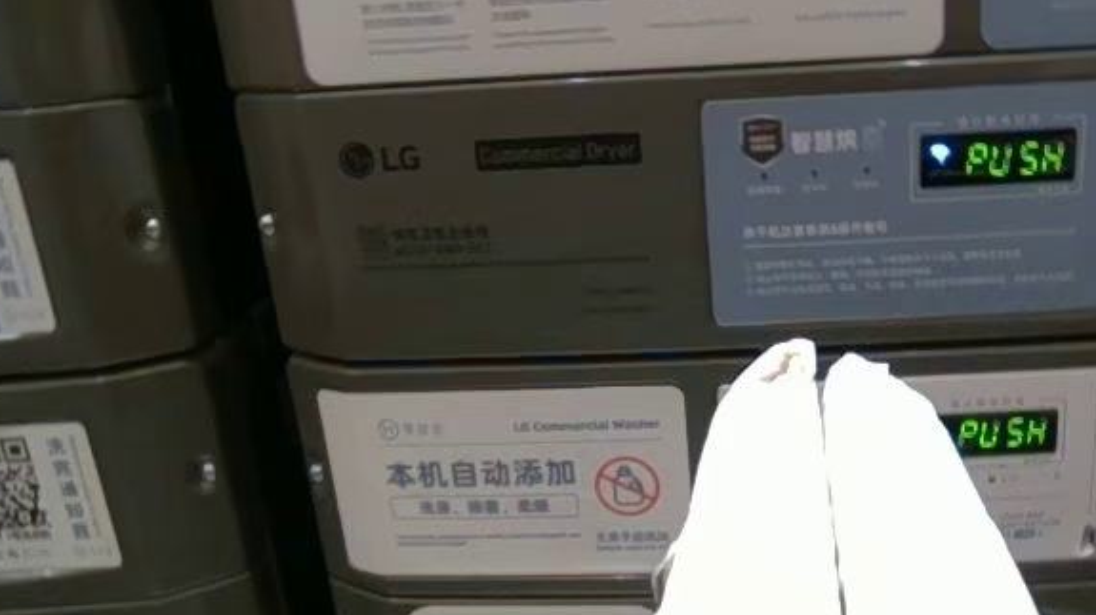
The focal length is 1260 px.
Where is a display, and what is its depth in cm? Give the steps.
Position in the image: (961, 157)
Edge pixels: (920, 161), (1076, 155)
Apparent size = √((1076 - 920)² + (161 - 155)²) = 156 px
True size ≈ 7.0 cm
Depth = focal length · true size / apparent size = 1260 · 7.0 / 156 = 56.5 cm
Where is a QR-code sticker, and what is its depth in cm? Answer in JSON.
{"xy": [4, 476], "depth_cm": 66.3}
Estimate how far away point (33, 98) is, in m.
0.590
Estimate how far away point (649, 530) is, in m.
0.653
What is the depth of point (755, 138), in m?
0.567
